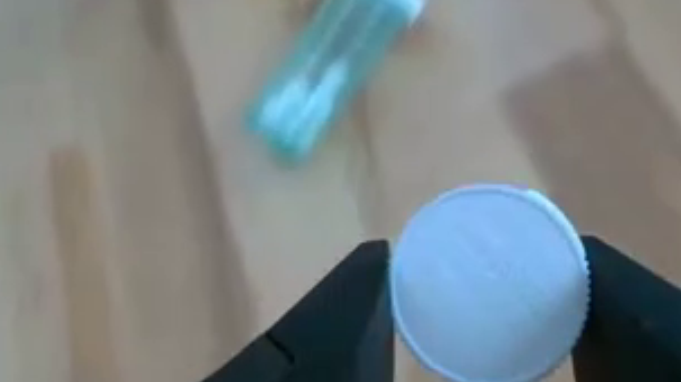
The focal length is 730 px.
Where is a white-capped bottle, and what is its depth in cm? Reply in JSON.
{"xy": [488, 284], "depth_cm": 9.1}
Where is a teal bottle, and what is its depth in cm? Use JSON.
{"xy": [331, 55], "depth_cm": 22.1}
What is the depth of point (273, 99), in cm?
21.6
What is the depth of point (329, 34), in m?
0.220
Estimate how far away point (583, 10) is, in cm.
21.6
